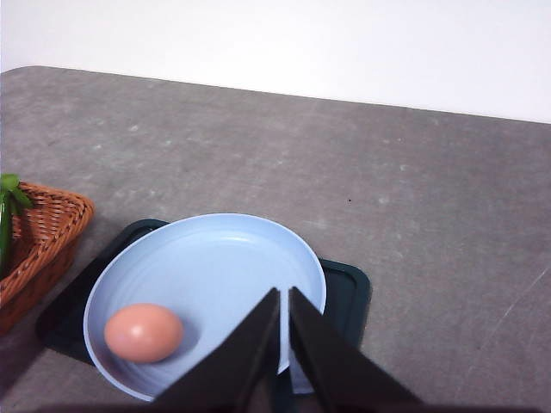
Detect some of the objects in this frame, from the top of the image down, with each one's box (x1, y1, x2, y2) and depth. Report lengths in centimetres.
green vegetable: [0, 174, 33, 280], 39.7 cm
brown wicker basket: [0, 182, 94, 336], 40.8 cm
light blue plate: [84, 213, 326, 401], 38.1 cm
black tray: [36, 219, 371, 365], 33.7 cm
orange egg-shaped object: [104, 303, 183, 363], 28.4 cm

